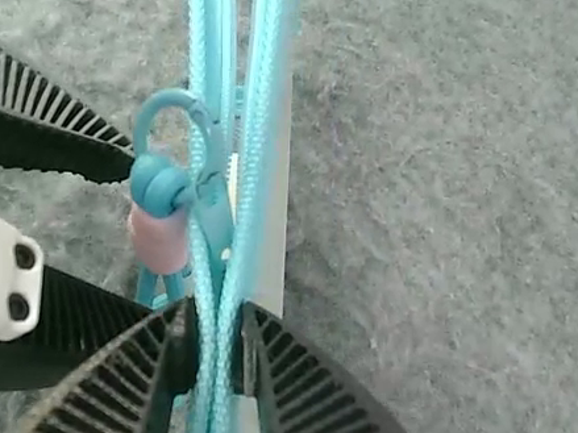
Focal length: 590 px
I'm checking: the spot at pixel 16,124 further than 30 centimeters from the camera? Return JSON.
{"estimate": false}
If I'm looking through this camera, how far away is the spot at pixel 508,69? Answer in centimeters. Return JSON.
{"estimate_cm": 34.9}
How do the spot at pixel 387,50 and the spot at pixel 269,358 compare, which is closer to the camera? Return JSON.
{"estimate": "spot at pixel 269,358"}
